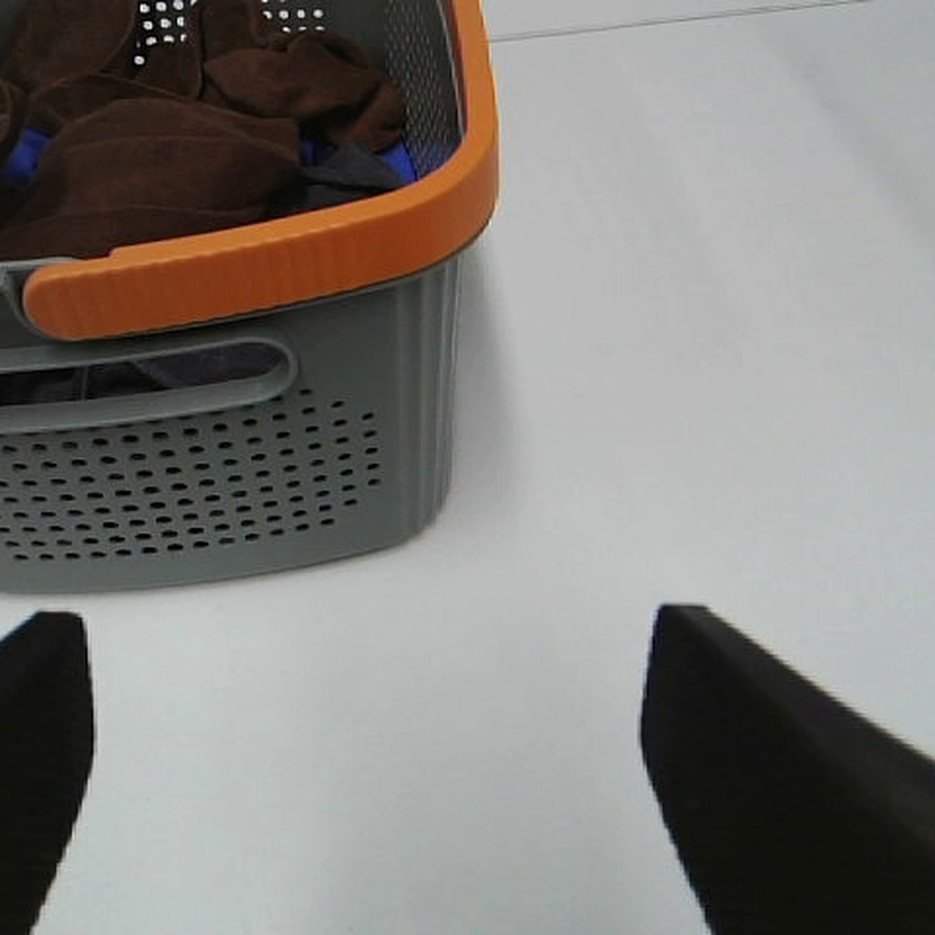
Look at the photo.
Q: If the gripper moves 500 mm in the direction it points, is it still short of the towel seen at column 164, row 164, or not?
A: no
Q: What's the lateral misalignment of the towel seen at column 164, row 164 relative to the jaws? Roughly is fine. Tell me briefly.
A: Maybe 80 mm to the left.
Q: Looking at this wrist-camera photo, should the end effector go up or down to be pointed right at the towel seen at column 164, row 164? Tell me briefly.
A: Up, in the image.
